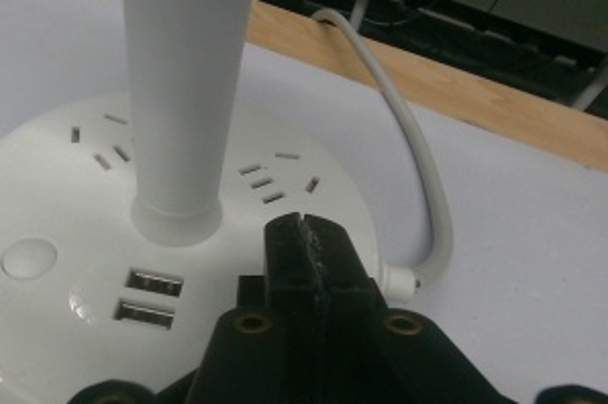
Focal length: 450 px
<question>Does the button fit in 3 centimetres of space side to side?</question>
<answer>Yes.</answer>
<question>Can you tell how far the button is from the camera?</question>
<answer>10.4 centimetres.</answer>
